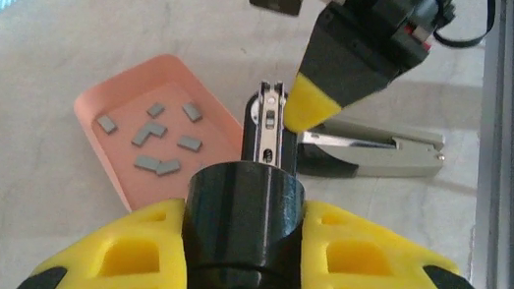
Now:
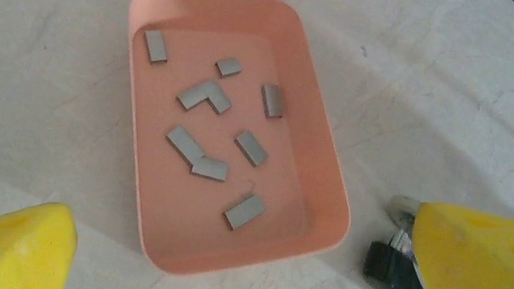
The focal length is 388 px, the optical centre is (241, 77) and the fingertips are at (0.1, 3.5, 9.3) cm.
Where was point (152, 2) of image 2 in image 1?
[88, 102]
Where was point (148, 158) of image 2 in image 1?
[129, 182]
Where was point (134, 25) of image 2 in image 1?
[86, 120]
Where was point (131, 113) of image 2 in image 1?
[109, 165]
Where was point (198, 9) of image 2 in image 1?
[119, 90]
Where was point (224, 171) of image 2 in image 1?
[177, 163]
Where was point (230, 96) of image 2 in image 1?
[164, 124]
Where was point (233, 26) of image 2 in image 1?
[147, 86]
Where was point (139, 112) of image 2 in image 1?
[113, 162]
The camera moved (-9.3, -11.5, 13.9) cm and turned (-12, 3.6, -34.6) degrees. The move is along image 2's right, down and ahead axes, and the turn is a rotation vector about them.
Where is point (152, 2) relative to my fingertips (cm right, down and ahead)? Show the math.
Match in image 1: (88, 102)
Lens distortion: small
With the camera's turn undone = (88, 102) rotated by (12, -3.6, 34.6) degrees = (93, -80)
Disparity in y = -80 - 2 = -82 px
Pixels from centre = -80 - 77 = -157 px
Depth = (focal length * move down - pixels from centre * move ahead) / disparity = (388 * (-11.5) - (-157) * 13.9) / (-82) = (-4462 - (-2182.3)) / (-82) = -2279.7 / (-82) = 27.8 cm
Right of the camera = (x - centre x) * depth / focal length = (152 - 241) * 27.8 / 388 = -6.4 cm
Down from the camera = (y - centre y) * depth / focal length = (2 - 77) * 27.8 / 388 = -5.4 cm
Offset = (right, down, depth) - fingertips = (-6.4, -5.4, 27.8) - (0.1, 3.5, 9.3) = (-6.5, -8.9, 18.5) cm
Between the fingers? no
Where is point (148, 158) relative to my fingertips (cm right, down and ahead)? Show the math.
Match in image 1: (129, 182)
Lens distortion: small
With the camera's turn undone = (129, 182) rotated by (12, -3.6, 34.6) degrees = (89, 15)
Disparity in y = 15 - 158 = -143 px
Pixels from centre = 15 - 77 = -62 px
Depth = (focal length * move down - pixels from centre * move ahead) / disparity = (388 * (-11.5) - (-62) * 13.9) / (-143) = (-4462 - (-861.8)) / (-143) = -3600.2 / (-143) = 25.2 cm
Right of the camera = (x - centre x) * depth / focal length = (148 - 241) * 25.2 / 388 = -6.0 cm
Down from the camera = (y - centre y) * depth / focal length = (158 - 77) * 25.2 / 388 = 5.3 cm
Offset = (right, down, depth) - fingertips = (-6.0, 5.3, 25.2) - (0.1, 3.5, 9.3) = (-6.1, 1.8, 15.9) cm
Between the fingers? no
